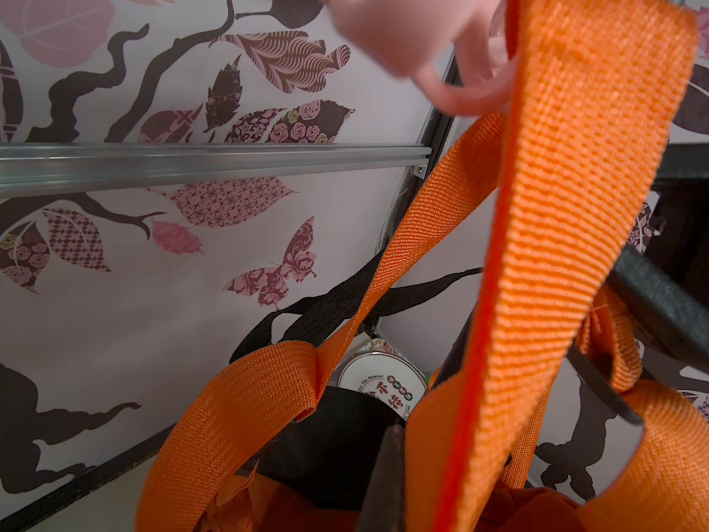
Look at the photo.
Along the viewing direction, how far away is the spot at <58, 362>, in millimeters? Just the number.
442
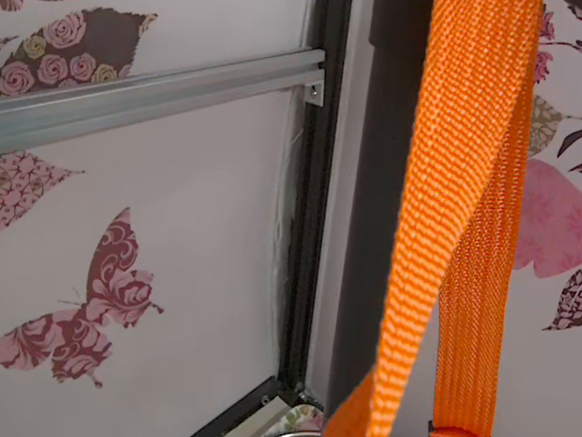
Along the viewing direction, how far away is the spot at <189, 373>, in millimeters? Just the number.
749
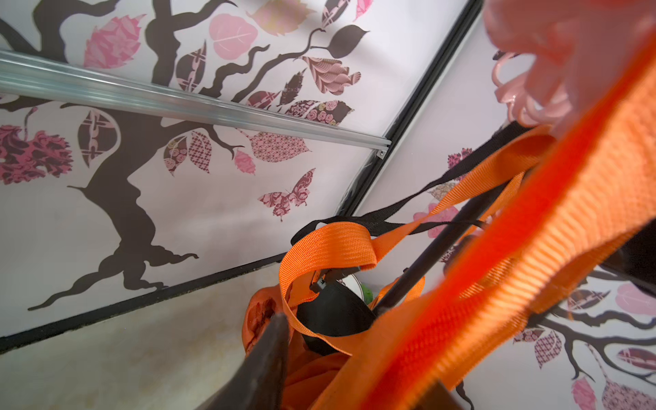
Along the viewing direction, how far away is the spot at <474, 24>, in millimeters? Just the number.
593
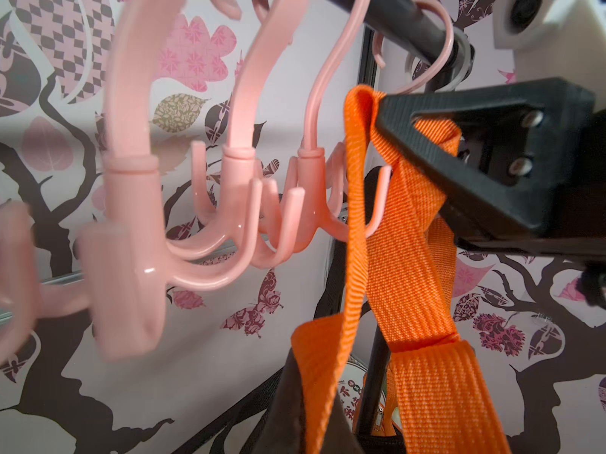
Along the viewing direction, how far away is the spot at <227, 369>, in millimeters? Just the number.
623
